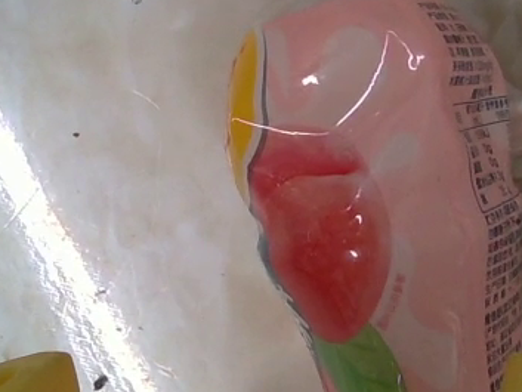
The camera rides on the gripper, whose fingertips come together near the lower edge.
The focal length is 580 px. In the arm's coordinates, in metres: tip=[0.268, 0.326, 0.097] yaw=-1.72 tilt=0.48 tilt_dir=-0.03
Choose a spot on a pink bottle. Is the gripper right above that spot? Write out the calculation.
Pink bottle: at (383, 246)
Where the gripper would land: (298, 331)
Error right in the image ~ 0.017 m
Error up in the image ~ 0.020 m
Image right, in the arm's axes = (cos(yaw), sin(yaw)) = (cos(-1.72), sin(-1.72)) = (-0.149, -0.989)
Image up, in the arm's axes = (-sin(yaw), cos(yaw)) = (0.989, -0.149)
Move = error right * image right + error up * image up = 0.017 * (-0.149, -0.989) + 0.020 * (0.989, -0.149) = (0.017, -0.020) m
Target = tip + move = (0.268, 0.326) + (0.017, -0.020) = (0.285, 0.306) m
Length of the move = sqrt(0.017**2 + (-0.020)**2) = 0.026 m
Lined up (within 0.02 m)? 0.026 >= 0.02, so no
